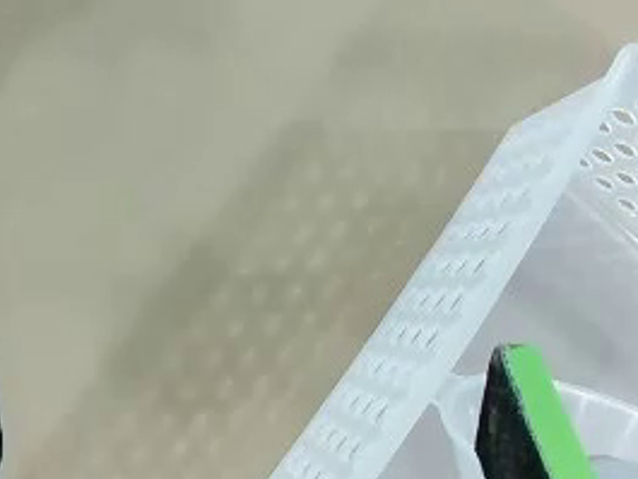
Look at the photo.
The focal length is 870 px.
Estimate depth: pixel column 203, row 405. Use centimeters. 26.4 cm
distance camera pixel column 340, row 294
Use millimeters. 277 mm
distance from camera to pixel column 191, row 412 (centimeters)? 26.3 cm
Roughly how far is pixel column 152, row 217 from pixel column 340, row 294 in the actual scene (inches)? 2.5 in
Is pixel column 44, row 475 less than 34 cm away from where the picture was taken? yes
